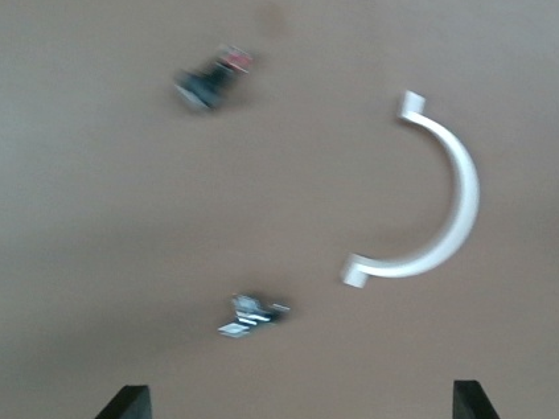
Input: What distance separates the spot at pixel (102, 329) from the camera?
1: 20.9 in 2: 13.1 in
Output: 1
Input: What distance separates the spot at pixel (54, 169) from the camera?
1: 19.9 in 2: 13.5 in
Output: 1
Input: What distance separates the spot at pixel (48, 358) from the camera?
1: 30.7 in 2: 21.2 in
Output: 2
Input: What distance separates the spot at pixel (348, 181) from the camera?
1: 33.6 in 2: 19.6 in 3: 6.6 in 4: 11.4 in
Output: 2
